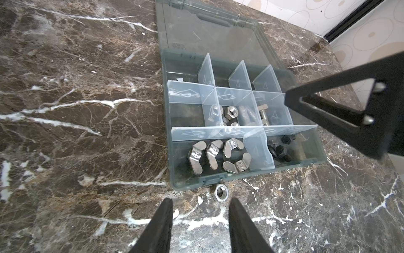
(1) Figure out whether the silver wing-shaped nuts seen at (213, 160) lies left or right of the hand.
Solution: right
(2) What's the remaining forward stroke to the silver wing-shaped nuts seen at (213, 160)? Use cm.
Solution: 11.4
